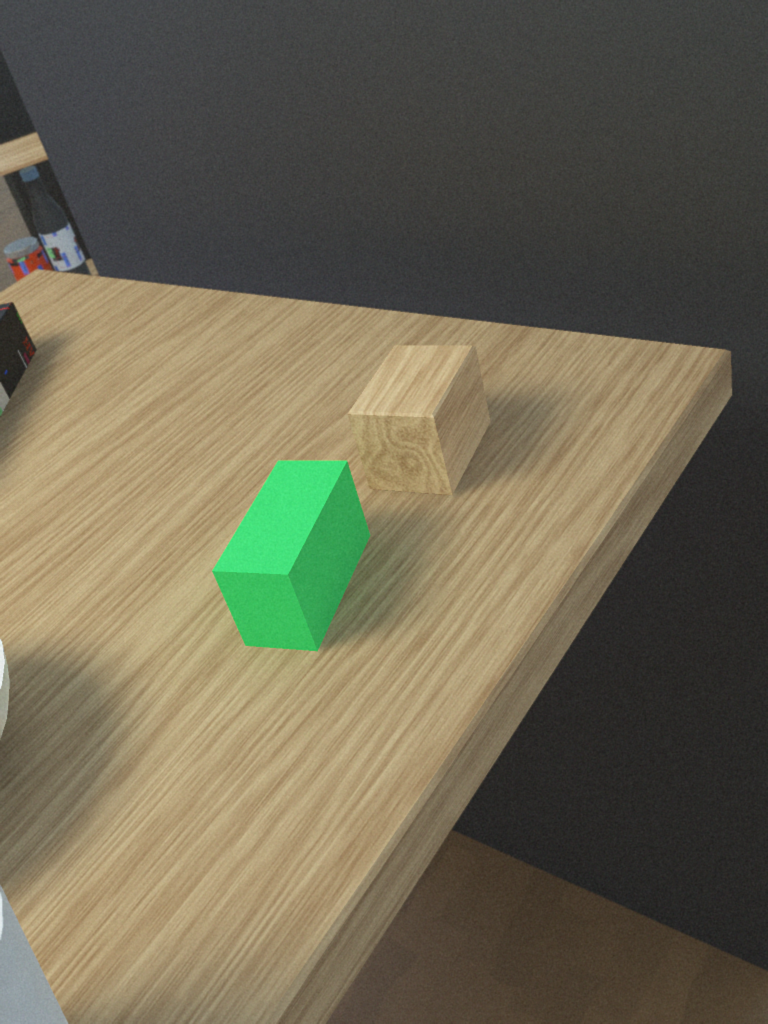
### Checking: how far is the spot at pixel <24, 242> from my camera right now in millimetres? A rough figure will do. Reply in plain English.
Looks like 1985 mm.

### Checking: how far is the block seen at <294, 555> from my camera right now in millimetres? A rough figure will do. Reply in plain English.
Looks like 390 mm.

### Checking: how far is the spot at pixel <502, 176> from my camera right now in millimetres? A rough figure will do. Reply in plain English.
Looks like 588 mm.

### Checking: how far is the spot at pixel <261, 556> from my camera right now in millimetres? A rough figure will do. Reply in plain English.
Looks like 394 mm.

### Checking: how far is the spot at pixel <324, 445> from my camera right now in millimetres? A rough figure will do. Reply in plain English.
Looks like 522 mm.

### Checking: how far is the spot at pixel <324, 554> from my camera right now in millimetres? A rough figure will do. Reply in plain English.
Looks like 412 mm.

